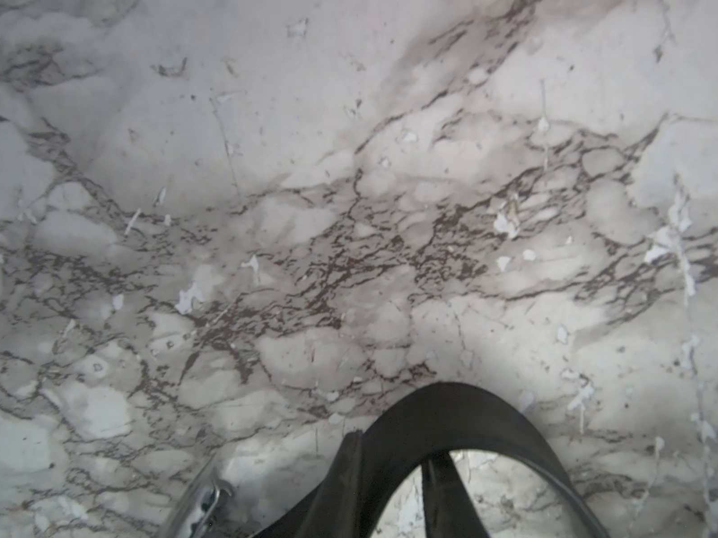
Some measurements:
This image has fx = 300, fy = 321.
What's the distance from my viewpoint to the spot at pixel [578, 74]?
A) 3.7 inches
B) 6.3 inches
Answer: A)
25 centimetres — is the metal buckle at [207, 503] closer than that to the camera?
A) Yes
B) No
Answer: A)
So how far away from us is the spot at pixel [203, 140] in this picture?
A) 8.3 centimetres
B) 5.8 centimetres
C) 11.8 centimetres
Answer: C)
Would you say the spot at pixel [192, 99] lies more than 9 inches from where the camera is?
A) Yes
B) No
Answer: B)
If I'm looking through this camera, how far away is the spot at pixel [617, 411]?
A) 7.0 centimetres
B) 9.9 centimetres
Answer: B)
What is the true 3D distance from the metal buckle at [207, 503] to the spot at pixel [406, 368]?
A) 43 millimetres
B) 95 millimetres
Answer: B)
